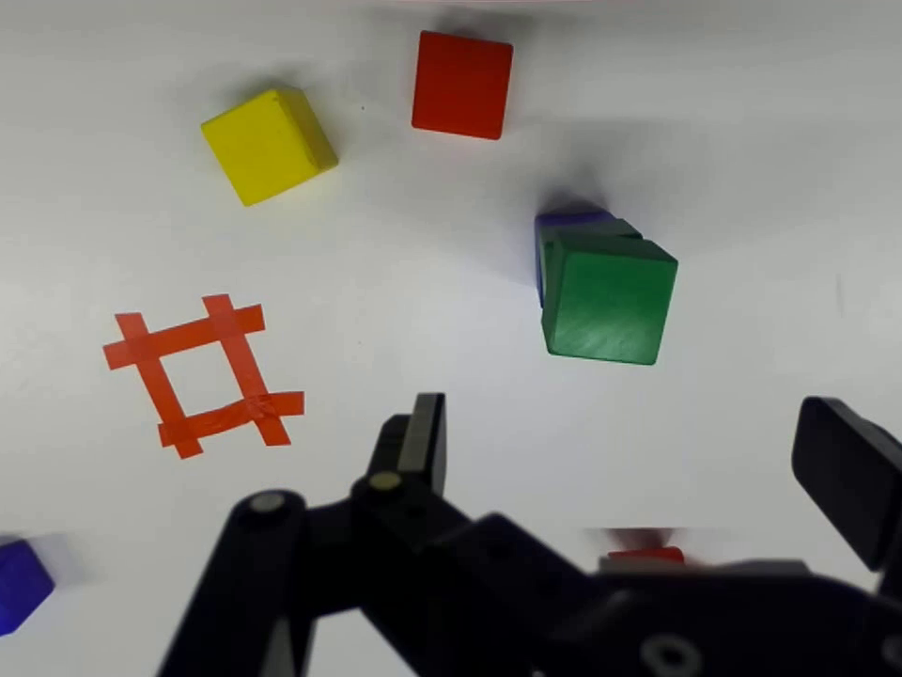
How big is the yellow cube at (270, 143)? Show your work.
Physical size ~ 6.2 cm
Endpoints: (223, 167), (317, 120)
Size in the image = sqrt((317 - 223)**2 + (167 - 120)**2) = 105 px
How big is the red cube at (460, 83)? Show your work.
Physical size ~ 4.9 cm
Endpoints: (453, 132), (467, 38)
Size in the image = sqrt((467 - 453)**2 + (132 - 38)**2) = 95 px
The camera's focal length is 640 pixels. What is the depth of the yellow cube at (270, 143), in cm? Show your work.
Distance from the camera = focal length * physical size / size in the image = 640 * 6.2 / 105 = 37.8 cm
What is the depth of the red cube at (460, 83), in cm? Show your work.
Distance from the camera = focal length * physical size / size in the image = 640 * 4.9 / 95 = 33.0 cm
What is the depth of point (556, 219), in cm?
39.9
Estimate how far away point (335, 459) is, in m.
0.475
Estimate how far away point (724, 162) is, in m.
0.407
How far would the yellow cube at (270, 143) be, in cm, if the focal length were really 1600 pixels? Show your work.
Distance from the camera = focal length * physical size / size in the image = 1600 * 6.2 / 105 = 94.5 cm
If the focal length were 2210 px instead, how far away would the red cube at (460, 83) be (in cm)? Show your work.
Distance from the camera = focal length * physical size / size in the image = 2210 * 4.9 / 95 = 114.0 cm
